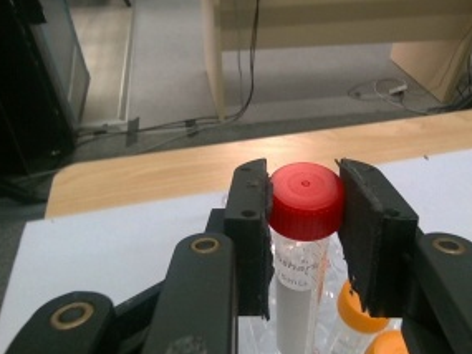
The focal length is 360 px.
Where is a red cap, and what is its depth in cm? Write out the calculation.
Location: (308, 189)
Edges: (274, 200), (344, 203)
Span in the image = √((344 - 274)² + (203 - 200)²) = 70 px
Actual span ≈ 1.9 cm
Depth = focal length · actual span / span in the image = 360 · 1.9 / 70 = 9.8 cm
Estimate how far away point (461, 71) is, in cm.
169.9
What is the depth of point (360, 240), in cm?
8.8
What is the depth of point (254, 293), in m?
0.081
